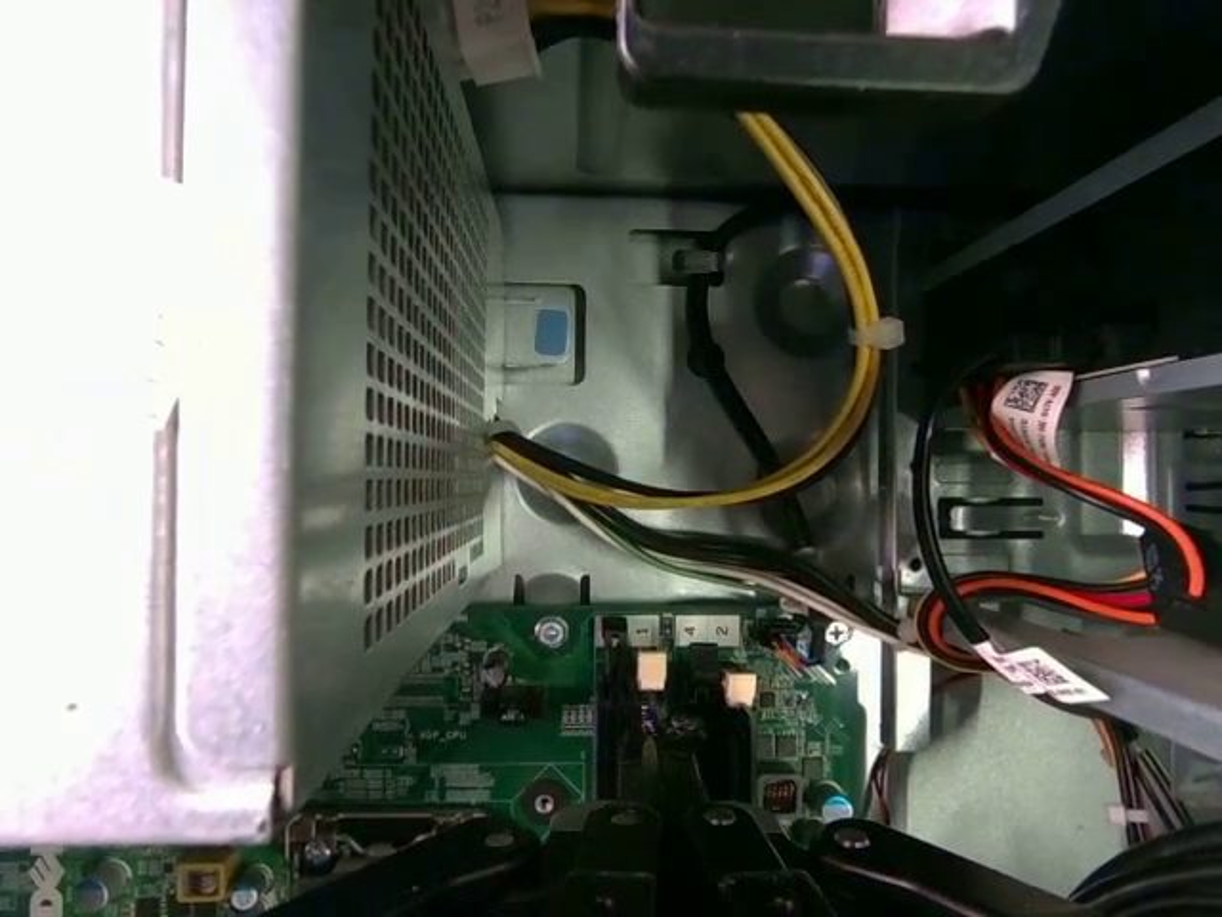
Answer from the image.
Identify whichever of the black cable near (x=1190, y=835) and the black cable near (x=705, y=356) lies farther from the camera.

black cable near (x=705, y=356)

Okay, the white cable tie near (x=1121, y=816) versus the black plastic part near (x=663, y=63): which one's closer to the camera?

black plastic part

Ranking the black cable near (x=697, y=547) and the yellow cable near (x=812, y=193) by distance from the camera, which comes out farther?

black cable

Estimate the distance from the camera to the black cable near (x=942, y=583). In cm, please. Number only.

13.7

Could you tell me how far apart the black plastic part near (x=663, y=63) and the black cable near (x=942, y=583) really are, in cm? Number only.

11.3

